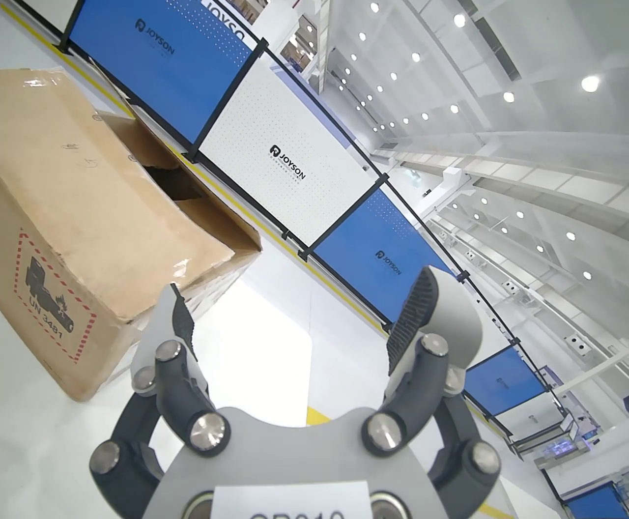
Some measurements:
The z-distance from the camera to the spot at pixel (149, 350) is 0.09 meters.
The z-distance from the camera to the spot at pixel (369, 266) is 2.66 meters.
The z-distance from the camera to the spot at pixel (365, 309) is 2.81 meters.
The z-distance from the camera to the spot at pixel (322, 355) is 1.65 meters.
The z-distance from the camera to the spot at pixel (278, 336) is 0.53 meters.
